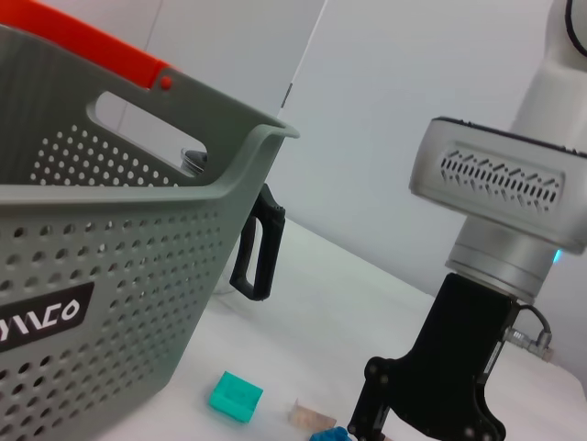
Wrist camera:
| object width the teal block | 0.031 m |
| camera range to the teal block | 0.392 m |
